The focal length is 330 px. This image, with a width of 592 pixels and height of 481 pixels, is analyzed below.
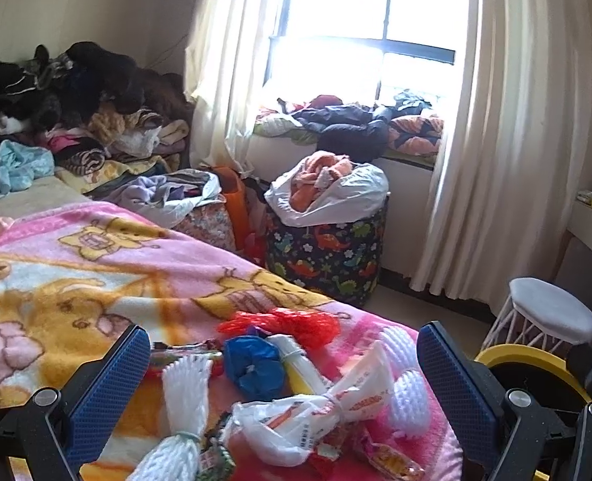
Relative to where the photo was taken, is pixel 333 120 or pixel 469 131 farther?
pixel 333 120

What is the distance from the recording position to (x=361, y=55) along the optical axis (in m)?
2.09

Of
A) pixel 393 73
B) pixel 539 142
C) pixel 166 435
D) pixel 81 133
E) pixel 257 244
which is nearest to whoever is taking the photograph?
pixel 166 435

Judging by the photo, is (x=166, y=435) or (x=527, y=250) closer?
(x=166, y=435)

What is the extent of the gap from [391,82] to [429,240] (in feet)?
4.32

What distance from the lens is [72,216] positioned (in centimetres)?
67.4

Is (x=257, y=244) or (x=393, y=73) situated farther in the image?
(x=393, y=73)

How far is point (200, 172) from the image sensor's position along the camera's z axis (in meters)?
1.61

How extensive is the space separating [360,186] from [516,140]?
74.6 cm

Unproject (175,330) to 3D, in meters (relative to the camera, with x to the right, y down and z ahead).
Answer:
(-0.147, 0.111, 0.374)

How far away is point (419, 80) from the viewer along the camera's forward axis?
1.95 meters

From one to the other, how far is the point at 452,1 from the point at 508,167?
1.46 metres

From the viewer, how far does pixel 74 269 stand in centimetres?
46.4

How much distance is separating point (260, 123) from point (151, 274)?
1494 mm

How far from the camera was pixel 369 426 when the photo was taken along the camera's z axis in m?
0.28

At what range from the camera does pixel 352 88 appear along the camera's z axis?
2.19 m

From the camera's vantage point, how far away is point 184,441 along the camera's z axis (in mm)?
208

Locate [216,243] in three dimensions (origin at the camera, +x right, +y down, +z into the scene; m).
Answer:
(-0.373, 0.015, 1.511)

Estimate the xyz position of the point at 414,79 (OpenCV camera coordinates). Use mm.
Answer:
(833, -1108, 1966)

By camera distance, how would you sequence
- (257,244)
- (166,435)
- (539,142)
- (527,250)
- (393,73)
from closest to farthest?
(166,435)
(539,142)
(527,250)
(257,244)
(393,73)

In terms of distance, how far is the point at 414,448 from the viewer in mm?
269

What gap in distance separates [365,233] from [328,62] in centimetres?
162.2

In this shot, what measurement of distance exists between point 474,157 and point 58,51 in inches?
101.68
